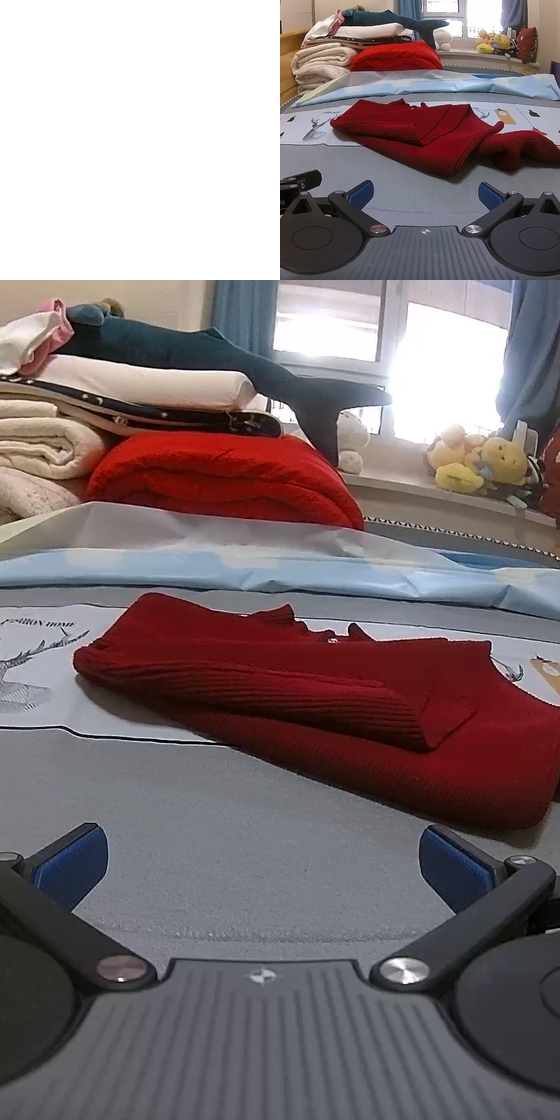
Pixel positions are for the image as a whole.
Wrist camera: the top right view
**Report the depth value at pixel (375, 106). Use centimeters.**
62.0 centimetres.

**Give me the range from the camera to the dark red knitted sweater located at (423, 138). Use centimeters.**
42.1 centimetres.

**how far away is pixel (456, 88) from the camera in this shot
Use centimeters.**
78.3 centimetres.

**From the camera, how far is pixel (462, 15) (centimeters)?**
168.0 centimetres.

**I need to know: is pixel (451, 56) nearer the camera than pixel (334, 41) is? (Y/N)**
N.

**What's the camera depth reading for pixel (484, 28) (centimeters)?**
171.6 centimetres.

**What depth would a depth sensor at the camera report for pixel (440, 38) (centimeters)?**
126.5 centimetres.

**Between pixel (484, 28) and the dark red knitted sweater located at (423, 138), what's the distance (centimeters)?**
220.2 centimetres.

